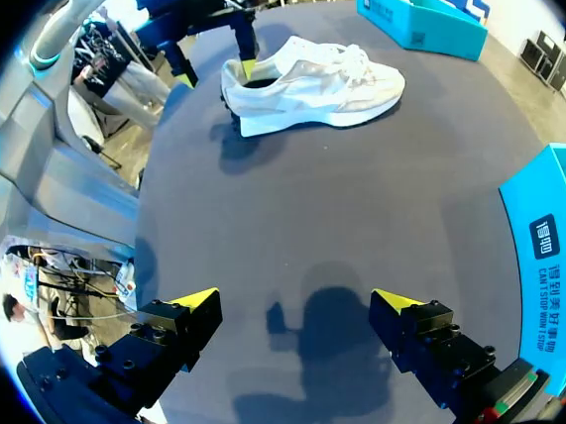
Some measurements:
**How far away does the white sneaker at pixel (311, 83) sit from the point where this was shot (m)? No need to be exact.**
Roughly 0.23 m.

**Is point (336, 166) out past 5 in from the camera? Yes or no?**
yes

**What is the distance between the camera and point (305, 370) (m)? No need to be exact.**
Its depth is about 0.20 m.

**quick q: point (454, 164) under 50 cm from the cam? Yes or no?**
yes

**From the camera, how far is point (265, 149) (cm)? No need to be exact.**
31 cm, roughly.

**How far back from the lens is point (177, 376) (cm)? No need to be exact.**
Approximately 22 cm.

